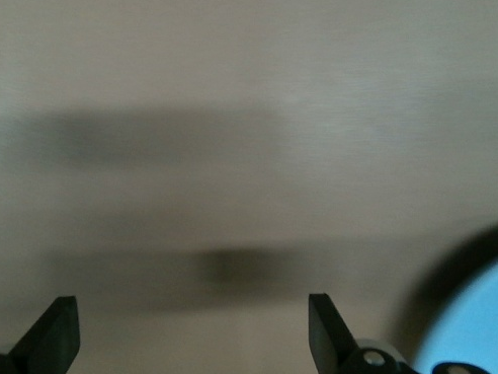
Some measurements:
(1) How far is the blue plate at (491, 316) displaced sideways from the gripper fingers? (in cm) Answer in a sentence.
Solution: That's 15.0 cm right.
(2) What forward distance along the approach axis separates the fingertips from the blue plate at (491, 316)? (in cm) Tell me briefly.
Solution: 3.0 cm forward.
(3) Where does the blue plate at (491, 316) lie vertically with respect to the gripper's line of approach, according to the wrist camera? (in cm) Answer in a sentence.
Solution: Offset is 2.6 cm down.
